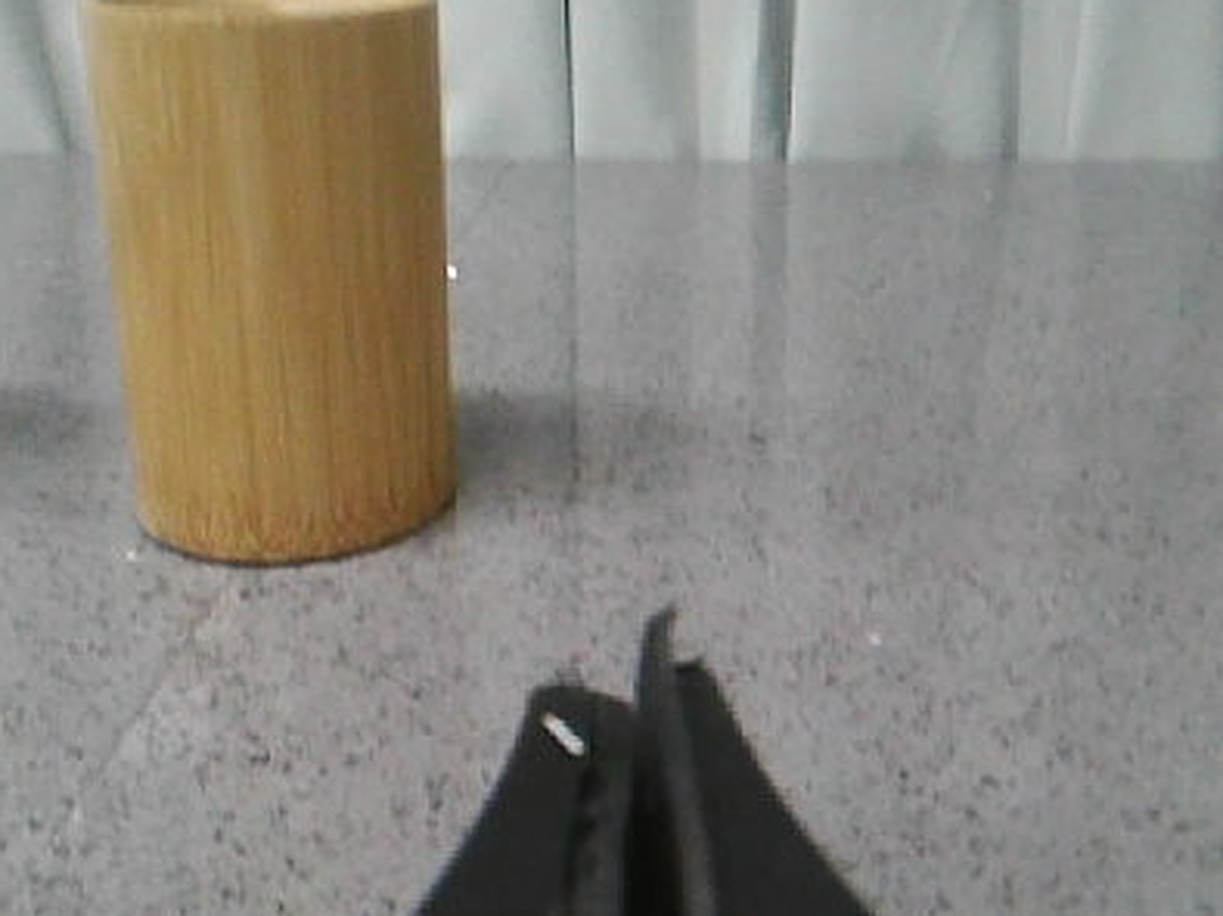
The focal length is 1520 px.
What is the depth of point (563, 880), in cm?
8.4
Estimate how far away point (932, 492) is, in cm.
39.9
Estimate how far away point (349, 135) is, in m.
0.335
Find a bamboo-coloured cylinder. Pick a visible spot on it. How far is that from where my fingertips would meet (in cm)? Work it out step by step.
Where the fingertips would meet: at (638, 796), depth ≈ 11.7 cm
Bamboo-coloured cylinder: at (268, 104), depth ≈ 32.5 cm
Ahead = object depth - fingertip depth = 32.5 - 11.7 = 20.8 cm
Right of the fingertips ≈ -7.3 cm
Down from the fingertips ≈ -9.0 cm
Distance = √(ahead² + right² + down²) = √(20.8² + (-7.3)² + (-9.0)²) = 23.8 cm
